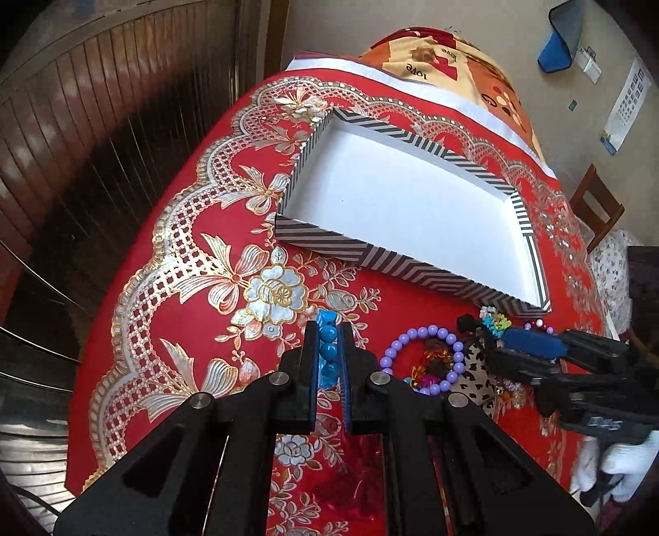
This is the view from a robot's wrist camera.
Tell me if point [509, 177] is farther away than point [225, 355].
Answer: yes
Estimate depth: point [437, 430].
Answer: around 0.06 metres
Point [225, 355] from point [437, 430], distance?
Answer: around 0.16 metres
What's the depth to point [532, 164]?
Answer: around 0.41 metres
